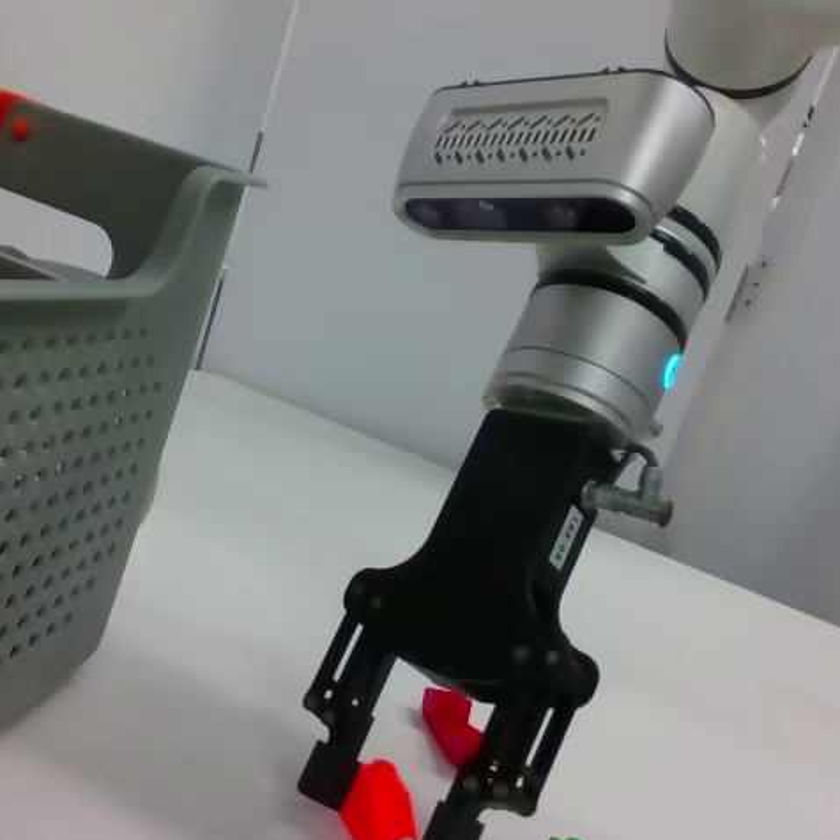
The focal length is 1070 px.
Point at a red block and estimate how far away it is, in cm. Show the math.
Pixel: (377, 814)
Edges: (342, 817), (407, 796)
Apparent span = sqrt((407 - 342)^2 + (817 - 796)^2) = 68 px
True span ≈ 2.3 cm
Depth = focal length * true span / apparent span = 1070 * 2.3 / 68 = 36.2 cm
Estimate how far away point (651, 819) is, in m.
0.434
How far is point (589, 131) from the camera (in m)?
0.302
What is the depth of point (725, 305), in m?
0.816
